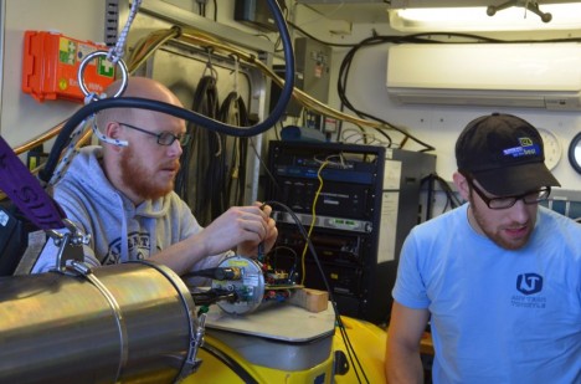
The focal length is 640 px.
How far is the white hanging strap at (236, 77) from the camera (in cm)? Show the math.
Edge pixels: (237, 56), (237, 95)
True size ≈ 15.8 cm
Size in pixels = 95 − 56 = 39 px
Distance from the camera = focal length × true size / size in pixels = 640 × 15.8 / 39 = 259.3 cm
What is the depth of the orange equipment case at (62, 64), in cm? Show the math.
Edge pixels: (21, 69), (115, 69)
True size ≈ 25.9 cm
Size in pixels = 115 − 21 = 94 px
Distance from the camera = focal length × true size / size in pixels = 640 × 25.9 / 94 = 176.3 cm
